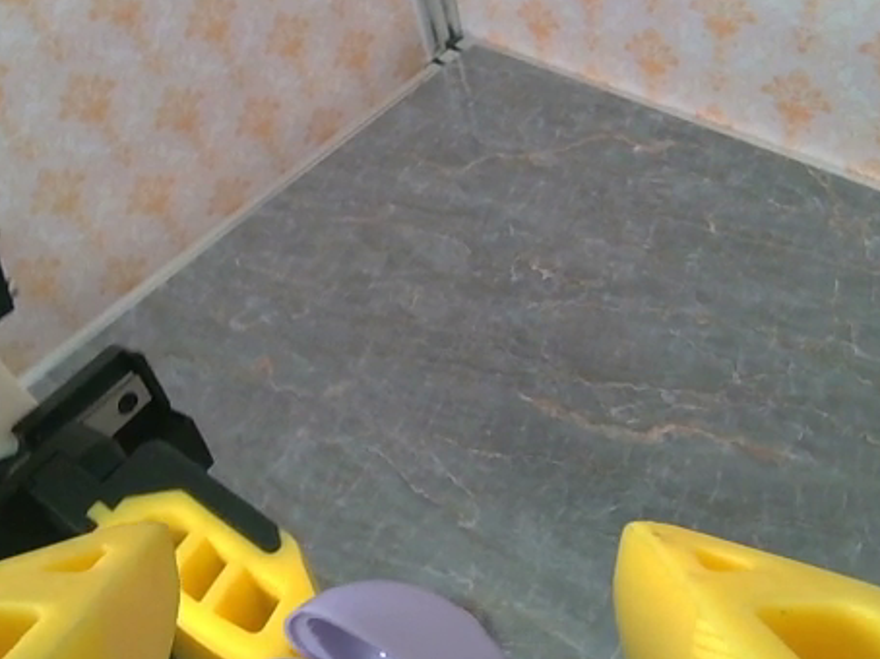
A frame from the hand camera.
Is the gripper going to be short of the lilac charging case at [400, 656] even after moving 30 millimetres in the direction it points? True or false?

false

In the gripper's own coordinates, how far up or down is the lilac charging case at [400, 656] from its approach axis?

Target offset 42 millimetres down.

